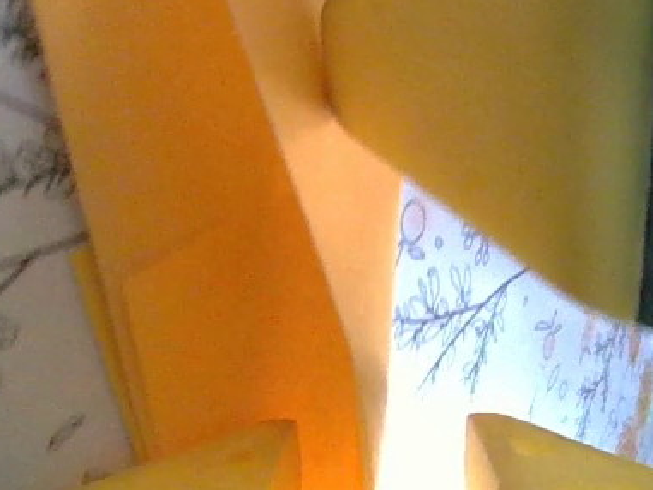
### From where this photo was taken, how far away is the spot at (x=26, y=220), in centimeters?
7.5 cm

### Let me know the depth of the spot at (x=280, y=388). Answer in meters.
0.104 m

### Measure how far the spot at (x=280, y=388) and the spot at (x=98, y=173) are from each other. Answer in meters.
0.043 m

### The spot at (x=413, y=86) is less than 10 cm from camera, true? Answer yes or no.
yes

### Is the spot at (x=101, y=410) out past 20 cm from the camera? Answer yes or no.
no

